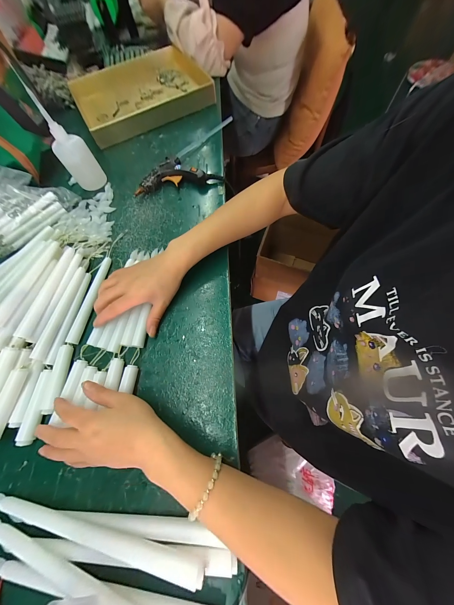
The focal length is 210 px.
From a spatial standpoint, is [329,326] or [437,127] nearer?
[437,127]

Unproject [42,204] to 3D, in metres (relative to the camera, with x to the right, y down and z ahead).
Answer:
(-0.337, -0.178, 0.376)

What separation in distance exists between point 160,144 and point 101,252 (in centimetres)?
29.7

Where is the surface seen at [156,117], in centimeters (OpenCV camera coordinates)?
(-16.2, -42.6, 47.5)

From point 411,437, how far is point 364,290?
138mm

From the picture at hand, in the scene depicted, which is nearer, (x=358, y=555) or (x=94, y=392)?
(x=358, y=555)

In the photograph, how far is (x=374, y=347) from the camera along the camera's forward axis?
0.222m

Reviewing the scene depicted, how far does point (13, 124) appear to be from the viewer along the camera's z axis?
35.5 cm

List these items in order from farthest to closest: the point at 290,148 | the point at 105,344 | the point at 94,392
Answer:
the point at 290,148
the point at 105,344
the point at 94,392

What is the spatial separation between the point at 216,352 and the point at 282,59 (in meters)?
1.009

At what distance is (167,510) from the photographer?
0.231m

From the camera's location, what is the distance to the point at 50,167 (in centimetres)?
46.9

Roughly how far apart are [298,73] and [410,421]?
118.4cm

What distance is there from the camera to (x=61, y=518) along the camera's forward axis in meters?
0.221

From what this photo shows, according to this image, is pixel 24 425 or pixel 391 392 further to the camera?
pixel 24 425

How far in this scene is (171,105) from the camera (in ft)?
1.553

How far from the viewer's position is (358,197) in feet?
0.784

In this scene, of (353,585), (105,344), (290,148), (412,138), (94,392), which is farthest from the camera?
(290,148)

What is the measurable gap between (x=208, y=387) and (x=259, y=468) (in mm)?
761

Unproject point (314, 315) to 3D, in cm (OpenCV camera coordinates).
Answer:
(15.8, 2.3, 37.2)

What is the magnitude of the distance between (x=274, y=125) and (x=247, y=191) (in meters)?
0.819

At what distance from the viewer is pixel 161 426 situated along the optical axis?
0.224 metres

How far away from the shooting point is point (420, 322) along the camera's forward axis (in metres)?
0.168
